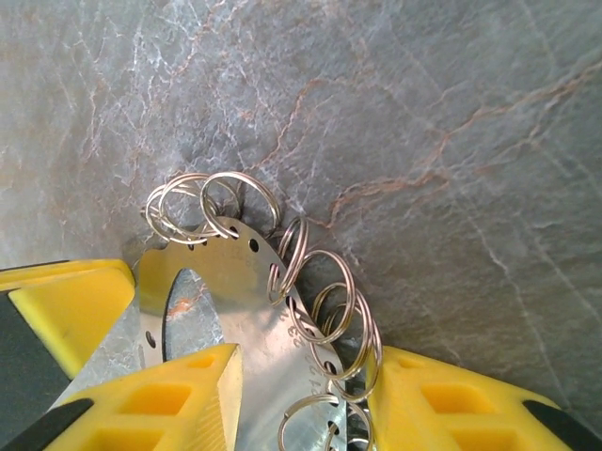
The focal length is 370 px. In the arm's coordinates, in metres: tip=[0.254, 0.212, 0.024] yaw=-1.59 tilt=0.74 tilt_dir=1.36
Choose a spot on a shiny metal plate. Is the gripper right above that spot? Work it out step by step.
Shiny metal plate: at (240, 283)
Where the gripper would land: (322, 348)
Offset right in the image ~ -0.034 m
Offset up in the image ~ 0.008 m
Image right, in the arm's axes = (cos(yaw), sin(yaw)) = (cos(-1.59), sin(-1.59)) = (-0.019, -1.000)
Image up, in the arm's axes = (-sin(yaw), cos(yaw)) = (1.000, -0.019)
Move = offset right * image right + offset up * image up = -0.034 * (-0.019, -1.000) + 0.008 * (1.000, -0.019) = (0.009, 0.034) m
Target = tip + move = (0.254, 0.212) + (0.009, 0.034) = (0.263, 0.246) m
Length of the move = sqrt(0.009**2 + 0.034**2) = 0.035 m
Lined up (within 0.02 m)? 0.035 >= 0.02, so no
